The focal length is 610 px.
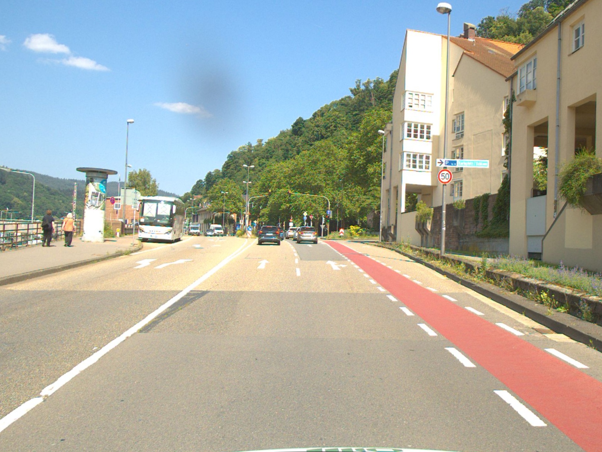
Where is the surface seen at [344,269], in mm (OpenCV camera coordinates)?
(1523, 1449, 21444)

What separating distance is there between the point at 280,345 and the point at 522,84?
80.9 ft

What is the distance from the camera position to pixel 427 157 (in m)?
58.3

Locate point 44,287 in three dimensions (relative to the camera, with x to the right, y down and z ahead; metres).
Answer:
(-6.22, 1.42, 14.97)

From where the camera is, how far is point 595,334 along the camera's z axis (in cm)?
784

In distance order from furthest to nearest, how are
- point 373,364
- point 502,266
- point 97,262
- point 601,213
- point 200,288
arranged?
point 97,262 > point 601,213 > point 502,266 > point 200,288 > point 373,364

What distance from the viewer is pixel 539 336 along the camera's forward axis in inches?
328

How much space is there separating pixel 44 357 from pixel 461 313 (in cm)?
686

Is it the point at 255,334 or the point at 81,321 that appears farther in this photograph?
the point at 81,321

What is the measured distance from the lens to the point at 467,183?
49.7 metres

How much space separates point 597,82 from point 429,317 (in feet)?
49.0

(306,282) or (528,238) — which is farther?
(528,238)

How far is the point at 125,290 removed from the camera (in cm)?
1401

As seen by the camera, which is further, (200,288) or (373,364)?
(200,288)

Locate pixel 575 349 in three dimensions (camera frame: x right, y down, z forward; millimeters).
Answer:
(3422, 1472, 7479)

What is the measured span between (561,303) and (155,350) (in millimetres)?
6870

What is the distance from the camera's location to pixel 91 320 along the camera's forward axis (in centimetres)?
982

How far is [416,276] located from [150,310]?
385 inches

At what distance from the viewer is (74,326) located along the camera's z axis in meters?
9.35

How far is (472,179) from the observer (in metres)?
49.0

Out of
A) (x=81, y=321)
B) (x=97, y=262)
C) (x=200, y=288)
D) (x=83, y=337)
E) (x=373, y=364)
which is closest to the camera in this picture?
(x=373, y=364)

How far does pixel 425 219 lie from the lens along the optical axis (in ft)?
148

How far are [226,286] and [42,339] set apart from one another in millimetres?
7274
